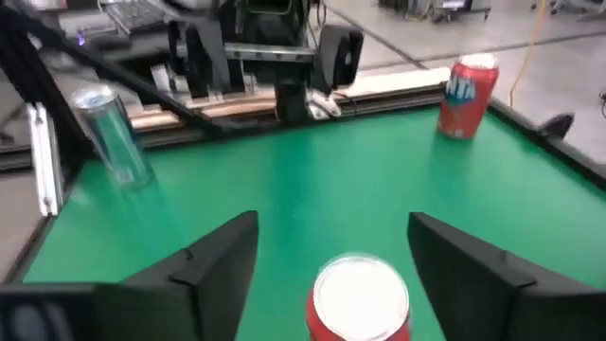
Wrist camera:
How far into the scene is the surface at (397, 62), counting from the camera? About 307.1 centimetres.
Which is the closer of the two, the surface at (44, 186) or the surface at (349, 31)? The surface at (349, 31).
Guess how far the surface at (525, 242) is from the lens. About 34.9 centimetres.
